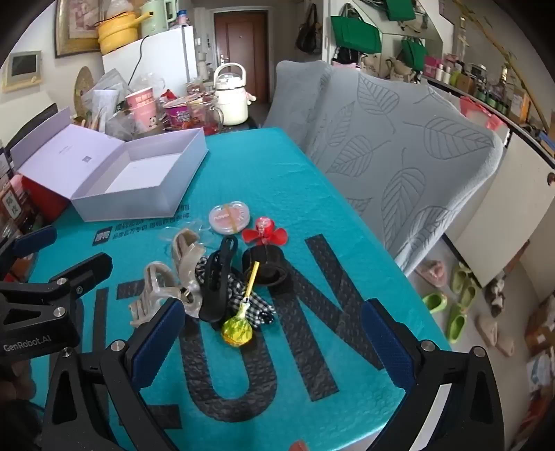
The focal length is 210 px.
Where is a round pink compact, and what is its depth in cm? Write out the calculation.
Position in the image: (230, 218)
Opposite edges: (210, 223), (249, 213)
Size in pixels = sqrt((249 - 210)^2 + (223 - 213)^2) = 40 px
Real size ≈ 5.3 cm
Distance = focal length * real size / size in pixels = 210 * 5.3 / 40 = 27.8 cm
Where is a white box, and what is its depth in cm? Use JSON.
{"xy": [110, 179], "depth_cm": 36.8}
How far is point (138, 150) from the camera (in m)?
0.418
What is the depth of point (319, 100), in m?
0.588
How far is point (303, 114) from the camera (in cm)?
67.1
